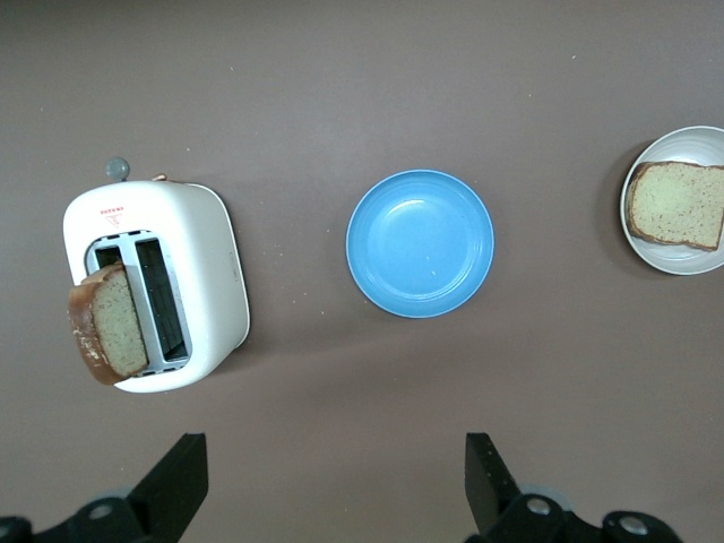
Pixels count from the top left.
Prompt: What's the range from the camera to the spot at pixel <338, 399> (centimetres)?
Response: 64.2 cm

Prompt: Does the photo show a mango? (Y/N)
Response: N

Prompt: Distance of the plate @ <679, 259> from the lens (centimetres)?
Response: 61.0 cm

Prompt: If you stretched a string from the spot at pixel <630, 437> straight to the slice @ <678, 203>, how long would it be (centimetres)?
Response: 35.2 cm

